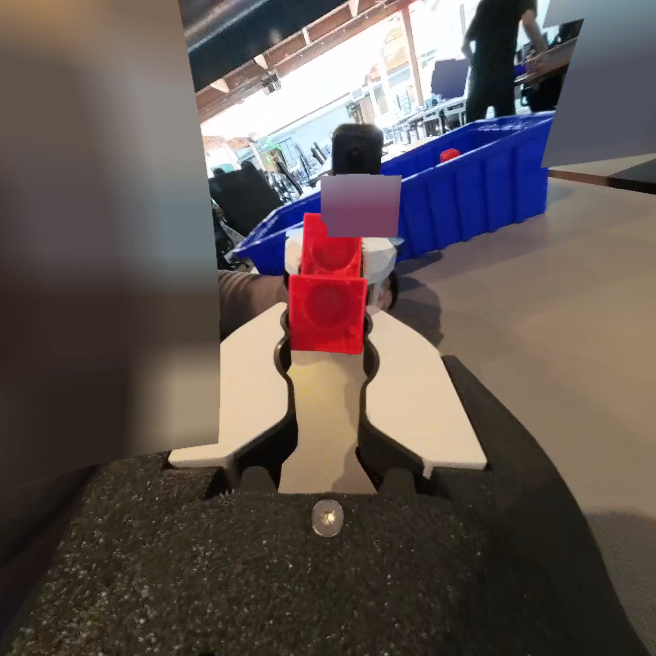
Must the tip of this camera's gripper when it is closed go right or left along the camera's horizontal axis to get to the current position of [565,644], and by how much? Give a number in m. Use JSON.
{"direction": "right", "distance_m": 0.032}

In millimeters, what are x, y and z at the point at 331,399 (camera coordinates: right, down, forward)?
(3, 60, 232)

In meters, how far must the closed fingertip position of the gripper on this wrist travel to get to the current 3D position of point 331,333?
0.03

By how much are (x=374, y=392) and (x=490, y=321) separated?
0.653ft

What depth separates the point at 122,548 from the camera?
4.8 centimetres

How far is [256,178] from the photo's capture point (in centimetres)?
139.9

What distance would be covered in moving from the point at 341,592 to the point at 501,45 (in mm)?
3247

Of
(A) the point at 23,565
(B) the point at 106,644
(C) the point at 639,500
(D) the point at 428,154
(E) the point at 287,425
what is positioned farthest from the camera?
(D) the point at 428,154

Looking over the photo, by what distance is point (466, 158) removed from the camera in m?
0.30

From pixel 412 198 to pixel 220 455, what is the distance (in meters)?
0.36

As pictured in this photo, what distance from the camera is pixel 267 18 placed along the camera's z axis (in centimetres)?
386.2

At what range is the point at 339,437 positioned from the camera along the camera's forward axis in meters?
0.20

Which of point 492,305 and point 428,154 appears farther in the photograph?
point 428,154

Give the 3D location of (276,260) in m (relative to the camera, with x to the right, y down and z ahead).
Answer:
(-0.074, -0.097, 0.392)

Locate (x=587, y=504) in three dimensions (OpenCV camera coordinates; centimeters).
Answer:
(11.5, 7.8, 12.1)

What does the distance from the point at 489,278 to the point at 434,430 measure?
0.27 meters

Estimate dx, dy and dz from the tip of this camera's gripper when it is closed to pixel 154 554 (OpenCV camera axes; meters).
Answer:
(-0.027, 0.046, -0.099)

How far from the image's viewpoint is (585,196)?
1.109 ft

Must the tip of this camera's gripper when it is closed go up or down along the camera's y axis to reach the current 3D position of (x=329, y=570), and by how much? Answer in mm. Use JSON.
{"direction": "down", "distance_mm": 47}

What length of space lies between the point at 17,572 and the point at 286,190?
526.9cm

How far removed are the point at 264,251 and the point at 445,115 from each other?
521.4 centimetres

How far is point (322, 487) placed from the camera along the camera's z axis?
0.17 m

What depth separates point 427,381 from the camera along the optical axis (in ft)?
0.27

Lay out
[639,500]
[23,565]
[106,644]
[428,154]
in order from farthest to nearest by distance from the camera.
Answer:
1. [428,154]
2. [23,565]
3. [639,500]
4. [106,644]

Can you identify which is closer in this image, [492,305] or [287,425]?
[287,425]

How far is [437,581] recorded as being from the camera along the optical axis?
1.63 inches

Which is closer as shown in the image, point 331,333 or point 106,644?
point 106,644
